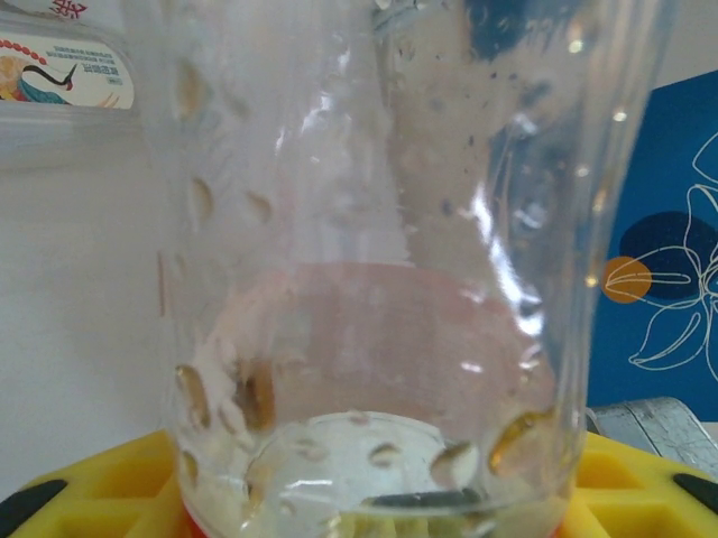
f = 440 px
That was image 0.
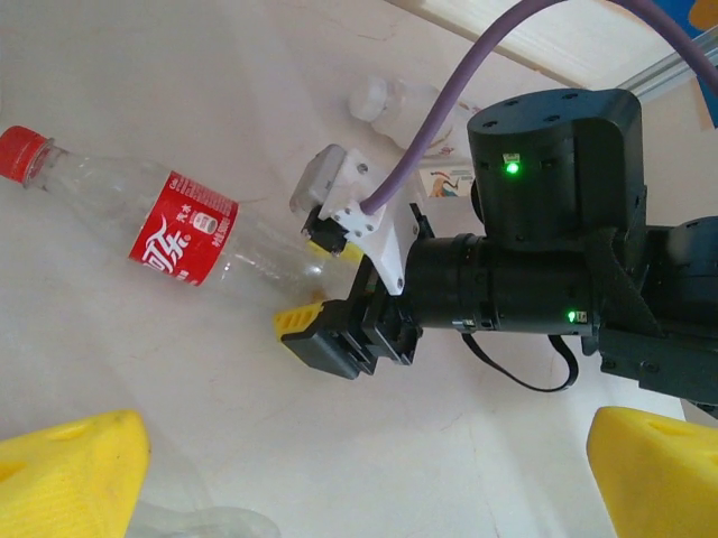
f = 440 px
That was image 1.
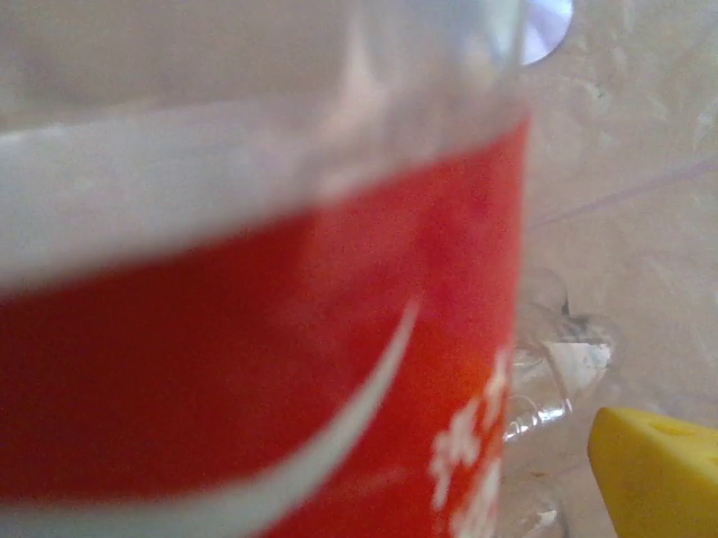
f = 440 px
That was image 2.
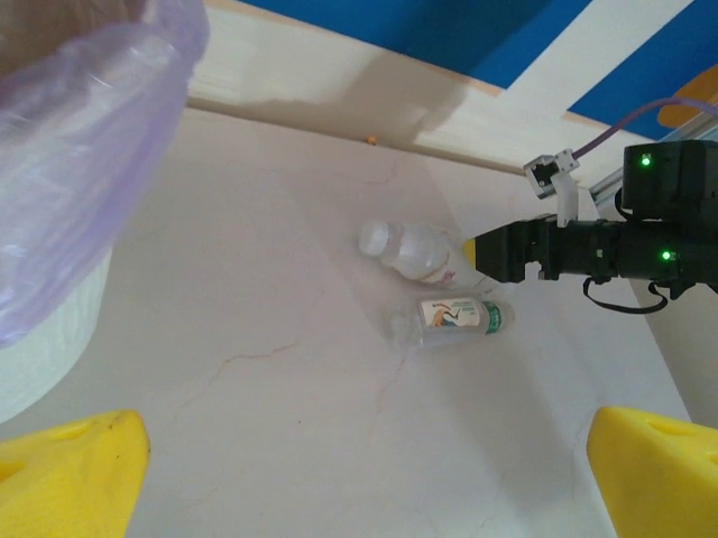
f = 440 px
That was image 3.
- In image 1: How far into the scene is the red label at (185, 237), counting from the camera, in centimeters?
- I'd say 25.8 cm.
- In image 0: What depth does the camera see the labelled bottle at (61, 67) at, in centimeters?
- It's roughly 19.3 cm from the lens.
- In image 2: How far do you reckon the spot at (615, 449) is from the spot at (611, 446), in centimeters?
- Close to 0.2 cm.
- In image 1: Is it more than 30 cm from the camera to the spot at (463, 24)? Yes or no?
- Yes
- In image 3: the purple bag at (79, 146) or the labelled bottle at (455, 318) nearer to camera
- The purple bag, it seems.
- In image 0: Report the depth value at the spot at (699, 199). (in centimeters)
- Looks like 52.3 cm.
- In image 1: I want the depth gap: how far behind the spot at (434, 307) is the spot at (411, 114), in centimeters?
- 15.5 cm, approximately.
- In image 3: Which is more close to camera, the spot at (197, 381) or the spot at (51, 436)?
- Should be the spot at (51, 436).
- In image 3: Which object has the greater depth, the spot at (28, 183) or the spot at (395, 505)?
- The spot at (395, 505) is further away.
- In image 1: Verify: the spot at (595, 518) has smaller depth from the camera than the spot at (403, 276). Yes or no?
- No
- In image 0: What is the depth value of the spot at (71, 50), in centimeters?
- Estimated at 19.8 cm.
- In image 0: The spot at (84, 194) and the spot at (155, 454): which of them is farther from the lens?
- The spot at (84, 194), I'd say.
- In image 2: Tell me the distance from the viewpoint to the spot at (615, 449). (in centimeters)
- I'd say 8.5 cm.
